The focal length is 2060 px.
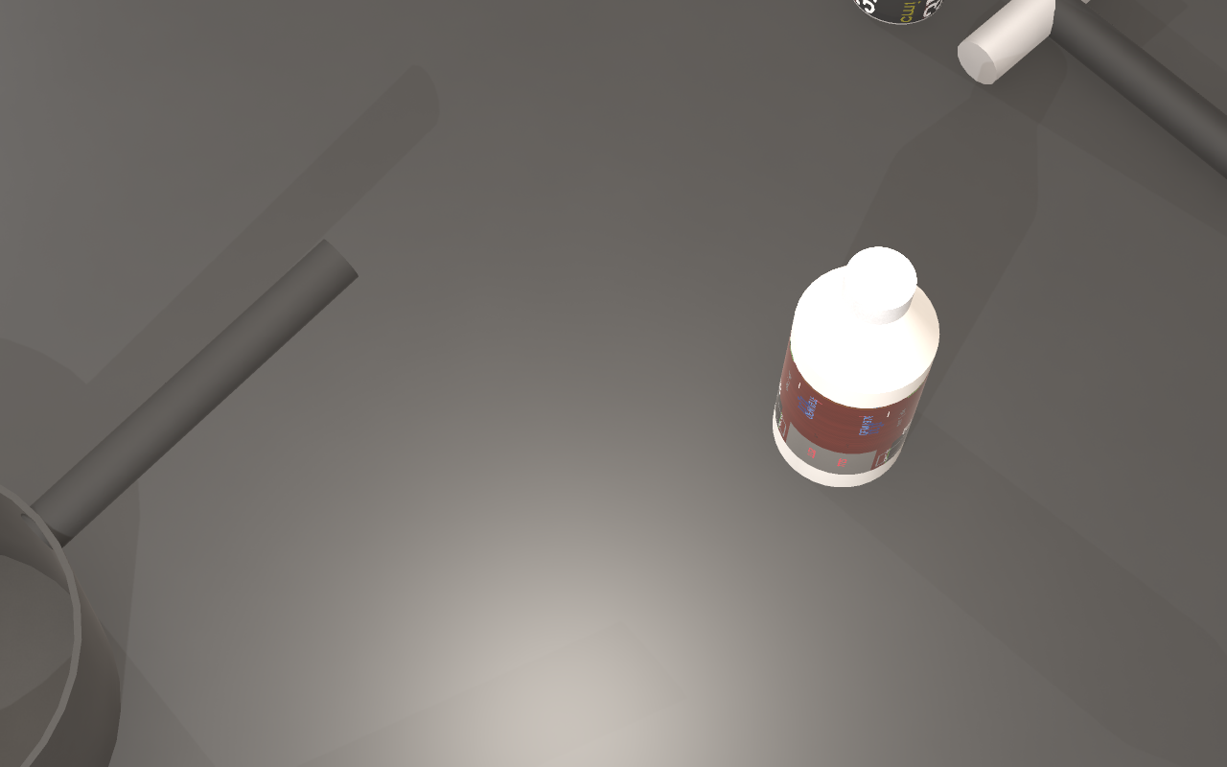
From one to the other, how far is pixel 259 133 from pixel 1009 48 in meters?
0.387

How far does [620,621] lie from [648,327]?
0.152 m

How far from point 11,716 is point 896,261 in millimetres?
435

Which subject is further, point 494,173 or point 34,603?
point 494,173

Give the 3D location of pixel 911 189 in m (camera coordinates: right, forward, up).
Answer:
(0.151, 1.045, 0.099)

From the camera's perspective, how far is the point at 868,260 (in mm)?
858

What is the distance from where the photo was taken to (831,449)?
3.069 ft

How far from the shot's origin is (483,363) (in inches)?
39.21

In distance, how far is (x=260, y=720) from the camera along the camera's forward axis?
916mm

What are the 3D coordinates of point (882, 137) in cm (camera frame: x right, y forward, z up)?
(13.8, 105.8, 12.6)

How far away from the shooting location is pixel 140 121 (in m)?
1.053

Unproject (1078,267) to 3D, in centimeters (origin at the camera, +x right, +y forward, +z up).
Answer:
(23.2, 102.7, 5.8)

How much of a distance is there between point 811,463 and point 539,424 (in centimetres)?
13.1

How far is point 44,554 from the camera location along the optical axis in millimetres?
902

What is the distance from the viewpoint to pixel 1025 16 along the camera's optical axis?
3.481ft

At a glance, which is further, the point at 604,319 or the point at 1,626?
the point at 604,319

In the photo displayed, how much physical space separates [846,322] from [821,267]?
15.9cm

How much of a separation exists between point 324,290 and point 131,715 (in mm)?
211

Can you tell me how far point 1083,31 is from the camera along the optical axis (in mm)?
1061

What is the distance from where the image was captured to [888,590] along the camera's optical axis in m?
0.949
